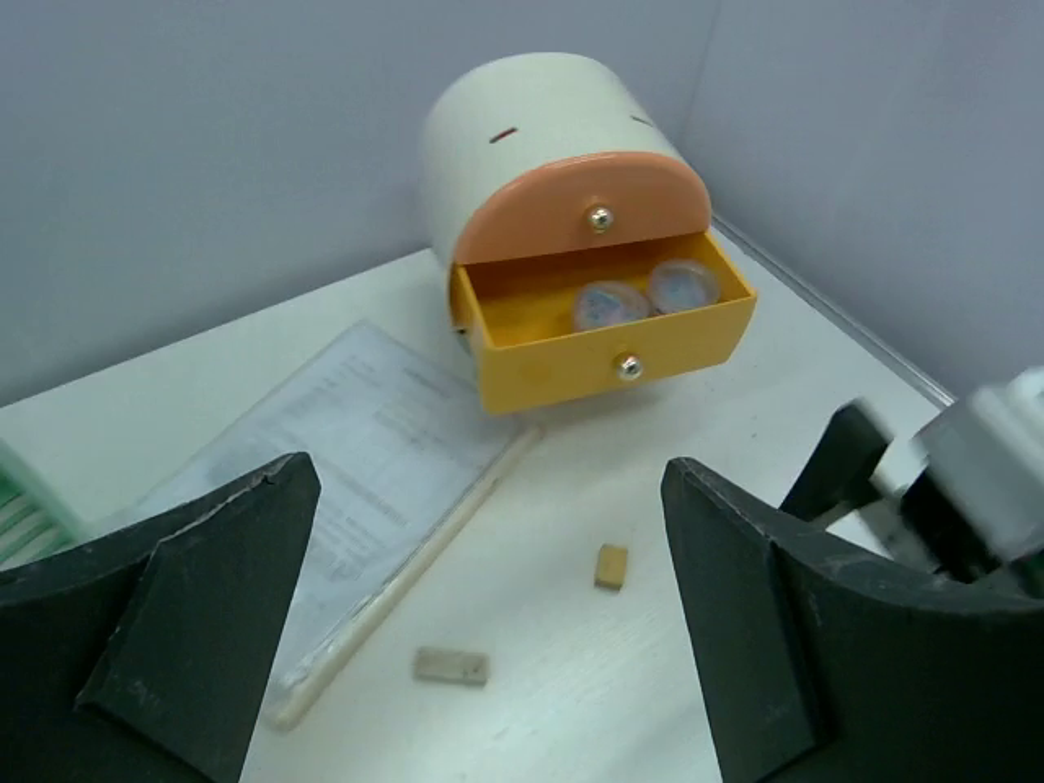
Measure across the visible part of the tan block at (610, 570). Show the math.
Physical size ≈ 3.8 cm
Edge pixels: (607, 590), (615, 545)
Size in the image = sqrt((615 - 607)^2 + (590 - 545)^2) = 46 px
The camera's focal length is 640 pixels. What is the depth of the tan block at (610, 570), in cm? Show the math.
Depth = focal length * physical size / size in the image = 640 * 3.8 / 46 = 52.9 cm
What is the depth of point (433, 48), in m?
0.612
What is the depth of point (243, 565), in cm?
11.4
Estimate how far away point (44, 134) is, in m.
0.485
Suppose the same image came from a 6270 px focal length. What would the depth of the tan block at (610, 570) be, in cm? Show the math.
Depth = focal length * physical size / size in the image = 6270 * 3.8 / 46 = 518.0 cm
